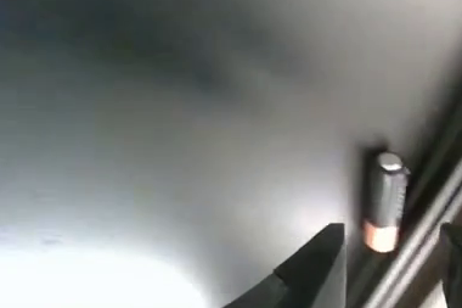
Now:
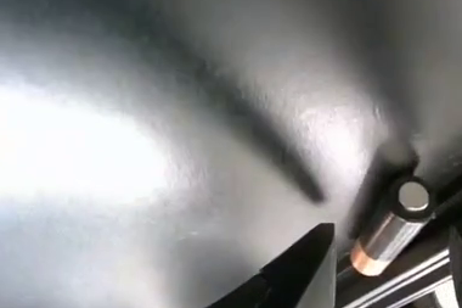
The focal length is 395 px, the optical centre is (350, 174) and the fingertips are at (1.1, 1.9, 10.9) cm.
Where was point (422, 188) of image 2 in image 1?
[394, 155]
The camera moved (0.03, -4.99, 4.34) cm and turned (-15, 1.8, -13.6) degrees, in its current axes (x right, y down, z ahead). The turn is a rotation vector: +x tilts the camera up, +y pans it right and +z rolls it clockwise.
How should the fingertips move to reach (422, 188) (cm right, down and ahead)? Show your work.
Same point in image 1: (394, 155)
Lens distortion: small
Without the rotation = (394, 155) rotated by (15, -1.8, 13.6) degrees = (399, 59)
Shift in y = 59 - 188 = -129 px
Pixels from centre = 59 - 174 = -115 px
Depth = (focal length × move down - pixels from centre × move ahead) / shift = (395 × (-4.99) - (-115) × 4.34) / (-129) = (-1971.05 - (-499.1)) / (-129) = -1471.95 / (-129) = 11.4 cm
Right of the camera = (x - centre x) × depth / focal length = (422 - 350) × 11.4 / 395 = 2.1 cm
Down from the camera = (y - centre y) × depth / focal length = (188 - 174) × 11.4 / 395 = 0.4 cm
From the fingertips = (right, down, depth) - fingertips = (2.1, 0.4, 11.4) - (1.1, 1.9, 10.9) = (1.0, -1.5, 0.5) cm
If I closed now, would that point be between the fingertips? maybe
